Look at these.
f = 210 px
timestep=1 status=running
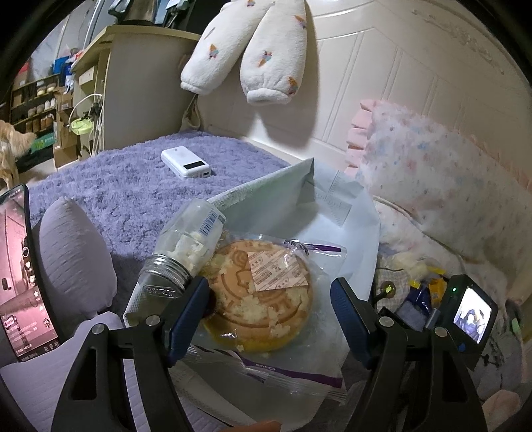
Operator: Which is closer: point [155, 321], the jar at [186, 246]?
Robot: Point [155, 321].
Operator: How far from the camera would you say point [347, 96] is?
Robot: 41.9 cm.
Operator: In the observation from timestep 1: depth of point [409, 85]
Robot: 32.0 cm.
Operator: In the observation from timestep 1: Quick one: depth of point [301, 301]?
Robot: 12.8 cm.
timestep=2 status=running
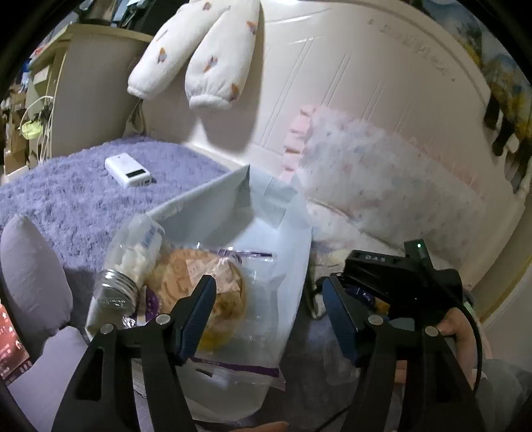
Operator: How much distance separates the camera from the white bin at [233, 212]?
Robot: 39.5 cm.
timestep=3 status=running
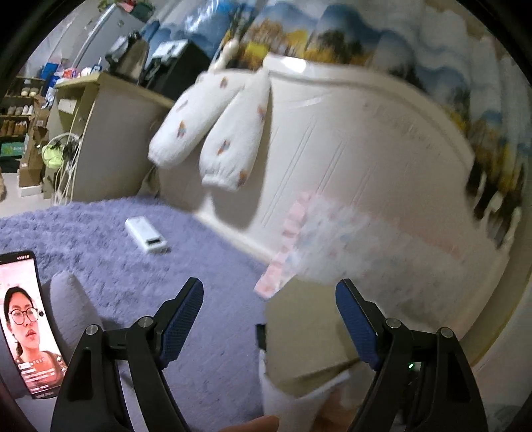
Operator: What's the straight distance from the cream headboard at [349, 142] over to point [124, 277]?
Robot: 66.7 cm.
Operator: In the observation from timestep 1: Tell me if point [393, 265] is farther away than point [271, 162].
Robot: No.
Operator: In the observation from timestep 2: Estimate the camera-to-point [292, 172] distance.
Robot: 49.5 cm.
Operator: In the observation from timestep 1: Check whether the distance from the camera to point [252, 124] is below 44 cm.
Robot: No.
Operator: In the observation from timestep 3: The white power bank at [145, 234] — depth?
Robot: 44.0 cm.
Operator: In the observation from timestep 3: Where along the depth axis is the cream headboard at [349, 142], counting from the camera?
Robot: 54.7 cm.
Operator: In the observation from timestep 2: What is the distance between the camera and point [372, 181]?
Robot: 38.8 cm.
